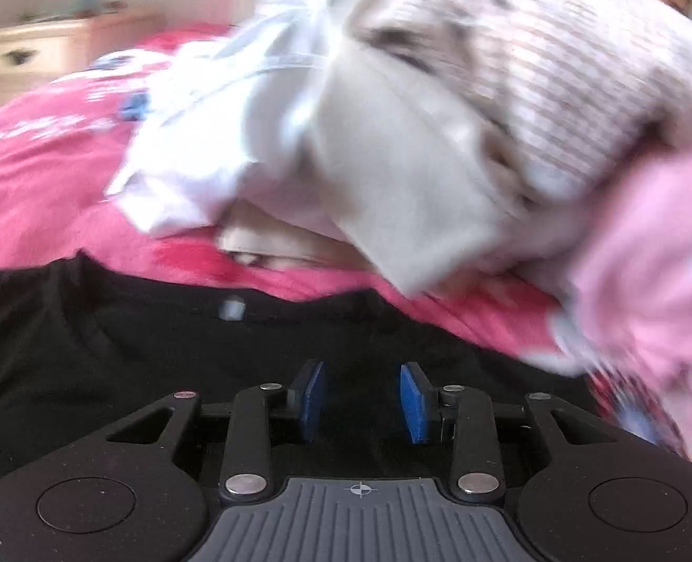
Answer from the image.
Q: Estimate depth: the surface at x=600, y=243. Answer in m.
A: 0.243
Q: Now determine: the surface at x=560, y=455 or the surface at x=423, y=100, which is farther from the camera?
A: surface at x=423, y=100
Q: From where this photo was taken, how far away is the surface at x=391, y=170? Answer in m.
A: 0.223
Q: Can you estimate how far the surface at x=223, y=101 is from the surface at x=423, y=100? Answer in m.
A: 0.119
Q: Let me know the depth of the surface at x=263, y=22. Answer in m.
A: 0.221
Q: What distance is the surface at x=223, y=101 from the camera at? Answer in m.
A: 0.212
